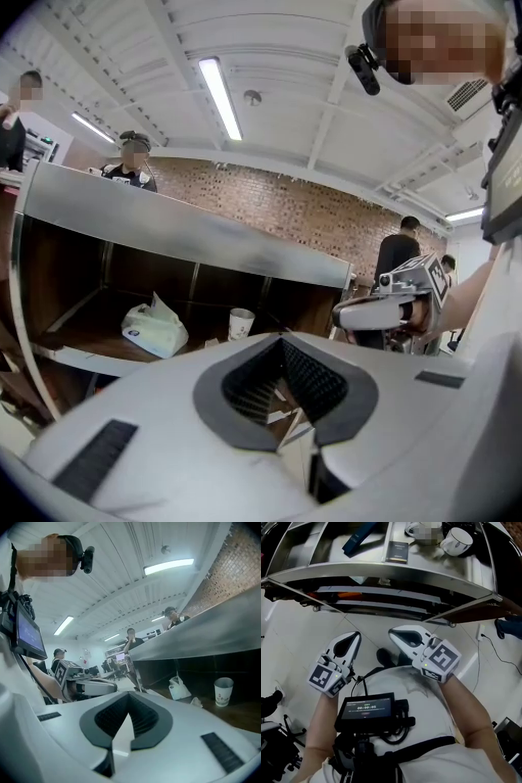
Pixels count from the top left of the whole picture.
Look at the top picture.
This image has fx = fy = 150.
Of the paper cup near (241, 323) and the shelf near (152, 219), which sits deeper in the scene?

The paper cup is the more distant one.

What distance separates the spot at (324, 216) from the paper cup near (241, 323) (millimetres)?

2345 millimetres or so.

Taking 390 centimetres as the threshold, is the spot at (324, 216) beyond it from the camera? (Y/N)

N.

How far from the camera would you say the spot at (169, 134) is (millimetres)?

Maybe 2261 millimetres.

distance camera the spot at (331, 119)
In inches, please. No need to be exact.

53 inches or so.

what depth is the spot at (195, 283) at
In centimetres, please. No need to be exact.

I'd estimate 60 centimetres.

